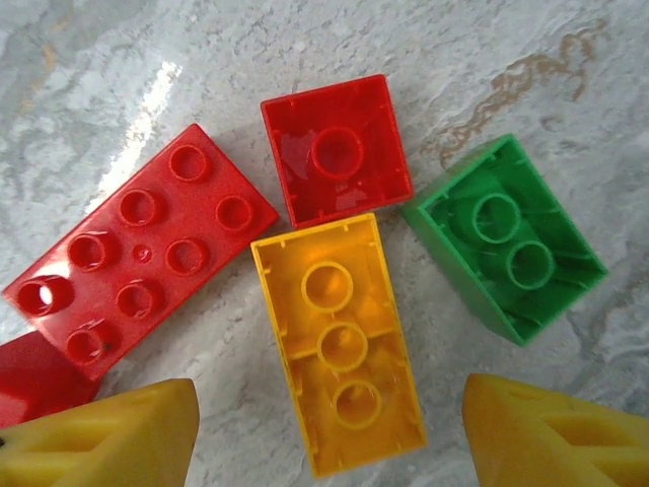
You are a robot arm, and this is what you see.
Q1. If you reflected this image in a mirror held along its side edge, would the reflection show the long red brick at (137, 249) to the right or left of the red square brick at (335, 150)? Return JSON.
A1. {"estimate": "right"}

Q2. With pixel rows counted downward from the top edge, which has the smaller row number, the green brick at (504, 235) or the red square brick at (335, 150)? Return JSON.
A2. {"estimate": "the red square brick"}

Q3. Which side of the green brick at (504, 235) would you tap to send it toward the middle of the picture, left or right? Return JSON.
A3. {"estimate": "right"}

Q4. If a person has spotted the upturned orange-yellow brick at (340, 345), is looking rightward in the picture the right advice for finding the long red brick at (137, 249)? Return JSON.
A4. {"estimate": "no"}

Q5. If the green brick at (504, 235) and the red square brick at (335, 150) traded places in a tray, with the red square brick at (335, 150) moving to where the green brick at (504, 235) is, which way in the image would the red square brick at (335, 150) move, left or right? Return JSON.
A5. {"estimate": "right"}

